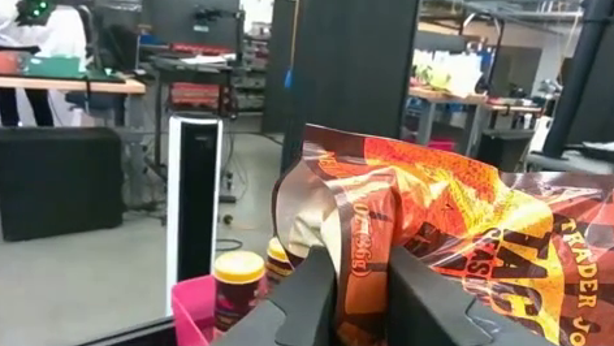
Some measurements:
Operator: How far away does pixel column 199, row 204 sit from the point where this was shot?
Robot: Pixel column 199, row 204 sits about 142.3 cm away.
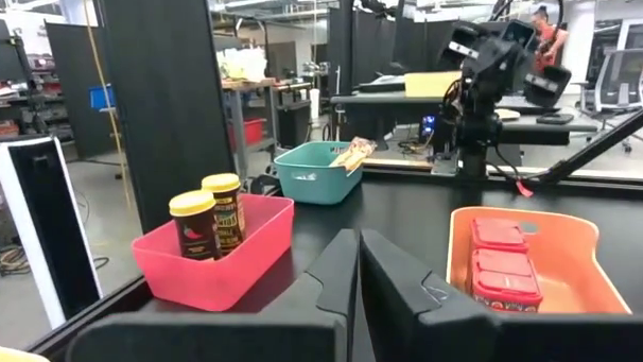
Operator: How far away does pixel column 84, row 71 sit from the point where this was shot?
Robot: Pixel column 84, row 71 sits about 448.2 cm away.
